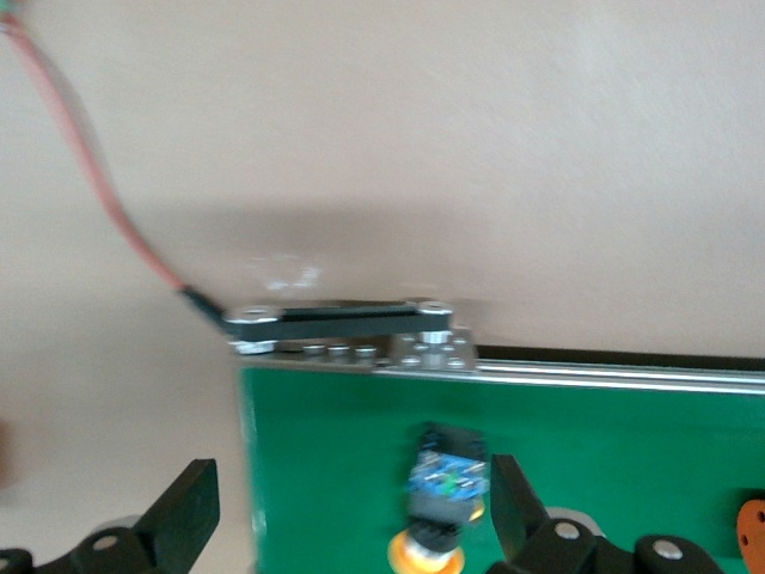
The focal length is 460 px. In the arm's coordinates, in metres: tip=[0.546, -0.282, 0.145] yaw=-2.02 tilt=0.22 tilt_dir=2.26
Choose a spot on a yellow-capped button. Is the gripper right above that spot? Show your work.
Yellow-capped button: at (446, 493)
Spot straight below the gripper: (382, 357)
Offset right in the image ≈ 0.035 m
Offset up in the image ≈ -0.064 m
Image right, in the arm's axes = (cos(yaw), sin(yaw)) = (cos(-2.02), sin(-2.02)) = (-0.434, -0.901)
Image up, in the arm's axes = (-sin(yaw), cos(yaw)) = (0.901, -0.434)
Move = offset right * image right + offset up * image up = 0.035 * (-0.434, -0.901) + (-0.064) * (0.901, -0.434) = (-0.073, -0.004) m
New position = tip + move = (0.546, -0.282) + (-0.073, -0.004) = (0.473, -0.286) m
Distance to move = sqrt((-0.073)^2 + (-0.004)^2) = 0.073 m
Lined up (within 0.02 m)? 0.073 >= 0.02, so no
